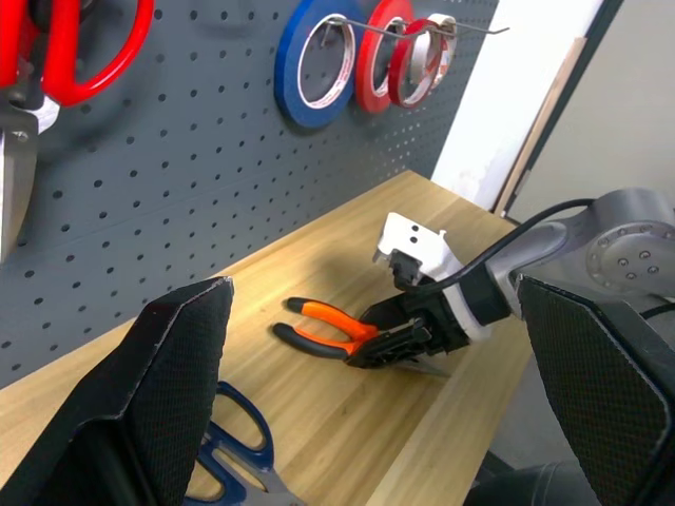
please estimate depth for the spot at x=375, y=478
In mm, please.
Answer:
306
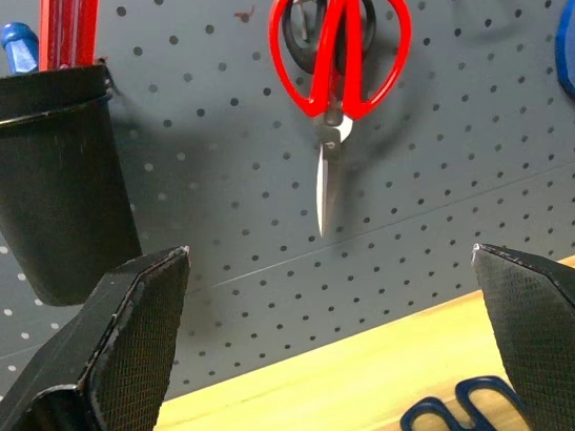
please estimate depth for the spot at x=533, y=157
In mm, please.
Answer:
345
